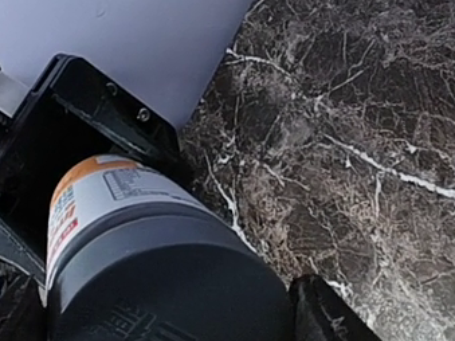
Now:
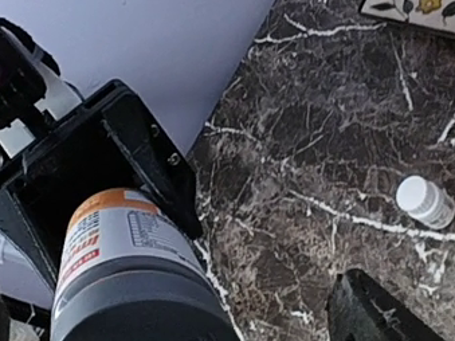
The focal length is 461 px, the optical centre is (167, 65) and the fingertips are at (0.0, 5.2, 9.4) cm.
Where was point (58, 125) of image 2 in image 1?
[13, 121]
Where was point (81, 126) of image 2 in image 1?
[33, 111]
